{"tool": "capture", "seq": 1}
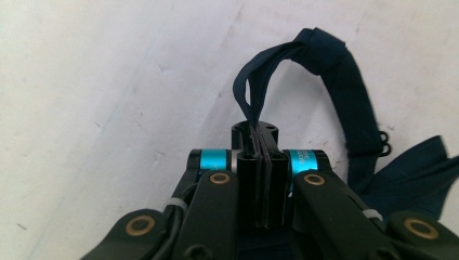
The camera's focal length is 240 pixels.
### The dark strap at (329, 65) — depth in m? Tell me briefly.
Roughly 0.121 m from the viewpoint.

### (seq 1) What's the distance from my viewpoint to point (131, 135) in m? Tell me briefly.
Somewhere near 0.133 m.

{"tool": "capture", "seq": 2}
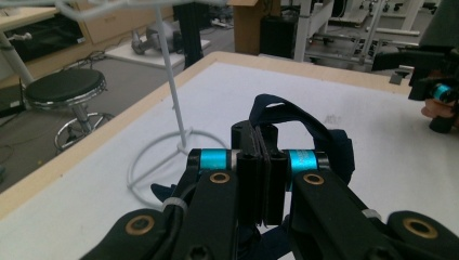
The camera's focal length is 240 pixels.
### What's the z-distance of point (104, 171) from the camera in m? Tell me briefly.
Point (104, 171) sits about 0.310 m away.

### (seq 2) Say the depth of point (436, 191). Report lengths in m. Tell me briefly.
Roughly 0.263 m from the viewpoint.

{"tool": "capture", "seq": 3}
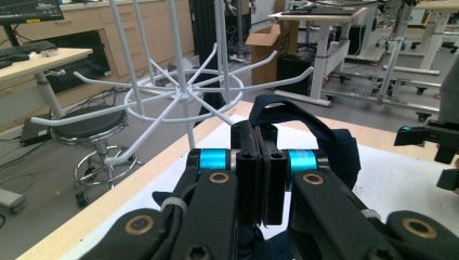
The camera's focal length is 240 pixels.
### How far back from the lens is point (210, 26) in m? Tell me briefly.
Its depth is about 2.987 m.

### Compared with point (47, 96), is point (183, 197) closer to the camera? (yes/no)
Yes.

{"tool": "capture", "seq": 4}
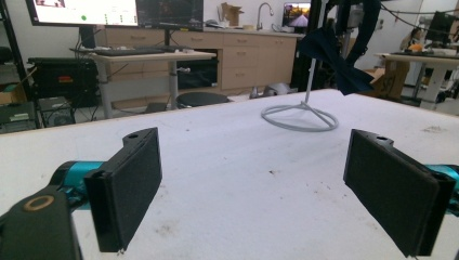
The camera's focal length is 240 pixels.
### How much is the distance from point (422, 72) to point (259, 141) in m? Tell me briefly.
Roughly 4.521 m in a straight line.

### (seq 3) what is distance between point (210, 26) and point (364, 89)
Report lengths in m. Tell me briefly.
They're about 1.942 m apart.

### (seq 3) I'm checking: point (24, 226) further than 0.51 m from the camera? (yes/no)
Yes.

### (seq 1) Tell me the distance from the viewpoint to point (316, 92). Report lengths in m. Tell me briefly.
Depth: 0.137 m.

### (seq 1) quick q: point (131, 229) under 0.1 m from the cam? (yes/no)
Yes.

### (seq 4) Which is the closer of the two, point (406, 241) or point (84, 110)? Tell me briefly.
Point (406, 241) is closer to the camera.

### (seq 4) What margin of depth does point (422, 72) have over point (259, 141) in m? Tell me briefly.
It's 3.294 m deeper.

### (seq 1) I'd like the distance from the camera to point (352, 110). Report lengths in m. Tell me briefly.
Maybe 0.113 m.

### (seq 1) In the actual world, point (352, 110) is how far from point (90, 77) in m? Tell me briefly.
approx 0.145 m

